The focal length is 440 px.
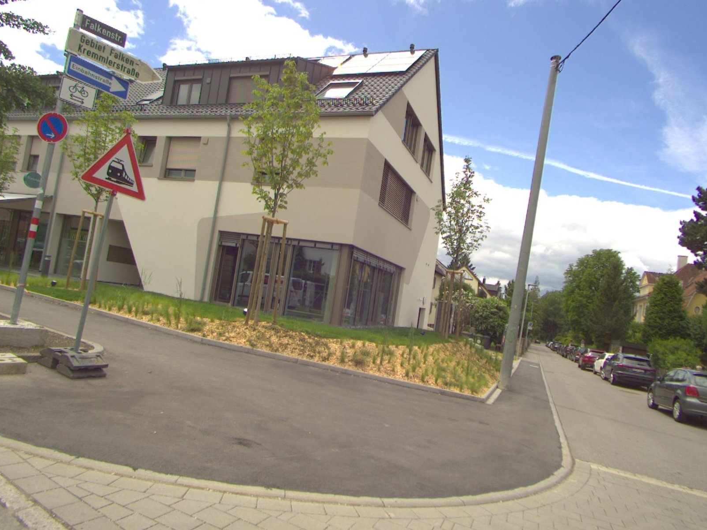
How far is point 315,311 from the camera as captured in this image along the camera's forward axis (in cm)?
2004

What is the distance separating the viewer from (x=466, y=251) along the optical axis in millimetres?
15907

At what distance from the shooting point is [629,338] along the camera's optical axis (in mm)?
45341

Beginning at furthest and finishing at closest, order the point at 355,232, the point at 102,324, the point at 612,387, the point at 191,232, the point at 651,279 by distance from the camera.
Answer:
the point at 651,279, the point at 612,387, the point at 191,232, the point at 355,232, the point at 102,324

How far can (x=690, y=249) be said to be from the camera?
33742mm

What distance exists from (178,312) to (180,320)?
30 centimetres

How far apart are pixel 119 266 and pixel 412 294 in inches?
546

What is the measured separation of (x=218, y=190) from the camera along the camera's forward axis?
54.9 feet

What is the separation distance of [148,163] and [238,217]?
568 centimetres

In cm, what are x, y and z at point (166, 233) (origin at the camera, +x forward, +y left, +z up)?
(1764, 745, 119)

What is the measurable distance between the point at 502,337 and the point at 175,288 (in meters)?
27.2

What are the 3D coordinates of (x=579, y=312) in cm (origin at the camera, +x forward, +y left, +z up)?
(6524, -3443, -704)

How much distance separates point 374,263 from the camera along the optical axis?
16.6 meters

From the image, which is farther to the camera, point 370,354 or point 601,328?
point 601,328

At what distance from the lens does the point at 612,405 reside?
12.7 metres

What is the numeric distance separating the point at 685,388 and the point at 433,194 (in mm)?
14629

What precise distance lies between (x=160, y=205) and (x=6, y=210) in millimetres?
10233

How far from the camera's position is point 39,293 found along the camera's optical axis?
38.8ft

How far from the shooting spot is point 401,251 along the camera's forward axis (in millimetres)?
19271

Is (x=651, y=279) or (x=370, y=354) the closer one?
(x=370, y=354)

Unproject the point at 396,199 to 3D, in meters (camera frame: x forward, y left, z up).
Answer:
(18.54, -1.83, 2.65)

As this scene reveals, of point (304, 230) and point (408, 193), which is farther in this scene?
point (408, 193)

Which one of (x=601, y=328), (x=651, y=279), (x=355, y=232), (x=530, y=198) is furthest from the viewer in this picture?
(x=651, y=279)
